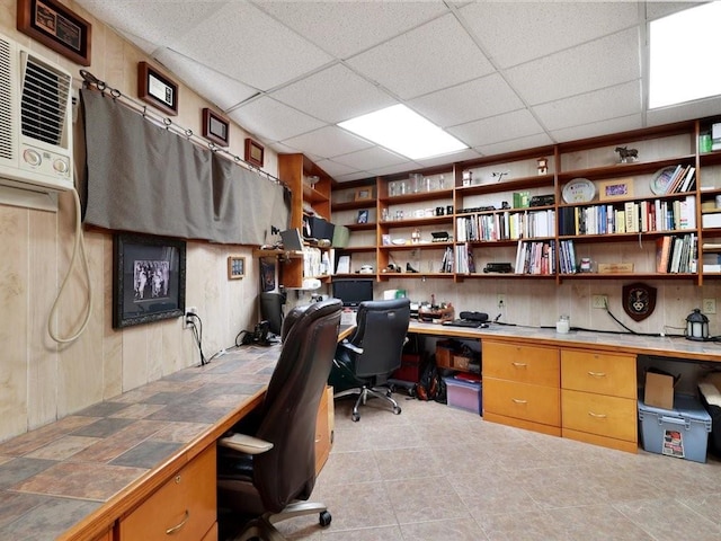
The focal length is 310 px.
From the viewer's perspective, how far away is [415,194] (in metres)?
3.68

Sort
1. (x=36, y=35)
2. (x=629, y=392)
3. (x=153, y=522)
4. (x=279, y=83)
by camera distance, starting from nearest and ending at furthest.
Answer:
(x=153, y=522)
(x=36, y=35)
(x=279, y=83)
(x=629, y=392)

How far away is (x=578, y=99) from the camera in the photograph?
214 cm

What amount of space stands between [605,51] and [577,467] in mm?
2544

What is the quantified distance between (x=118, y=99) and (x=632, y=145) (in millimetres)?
3821

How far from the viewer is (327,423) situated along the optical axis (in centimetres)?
222

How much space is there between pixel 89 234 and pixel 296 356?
108 centimetres

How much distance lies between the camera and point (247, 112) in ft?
7.35

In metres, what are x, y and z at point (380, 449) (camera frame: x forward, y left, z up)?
(2.35, -0.15, -1.35)

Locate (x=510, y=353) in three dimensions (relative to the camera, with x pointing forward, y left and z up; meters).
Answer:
(2.70, -1.31, -0.72)

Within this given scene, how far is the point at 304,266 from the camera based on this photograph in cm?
304

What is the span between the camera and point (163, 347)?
175 centimetres

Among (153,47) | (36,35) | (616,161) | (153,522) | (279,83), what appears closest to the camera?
(153,522)

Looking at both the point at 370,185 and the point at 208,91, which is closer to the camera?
the point at 208,91

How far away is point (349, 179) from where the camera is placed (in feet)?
13.0

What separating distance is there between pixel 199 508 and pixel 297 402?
1.49 ft

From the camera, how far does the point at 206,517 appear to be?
3.63 feet

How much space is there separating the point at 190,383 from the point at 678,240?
359cm

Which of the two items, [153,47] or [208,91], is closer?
[153,47]

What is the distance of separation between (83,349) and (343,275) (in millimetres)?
2945

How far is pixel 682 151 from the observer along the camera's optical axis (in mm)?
2594

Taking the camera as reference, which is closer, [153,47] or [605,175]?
[153,47]

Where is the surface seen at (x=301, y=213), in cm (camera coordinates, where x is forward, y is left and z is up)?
(309, 59, 56)
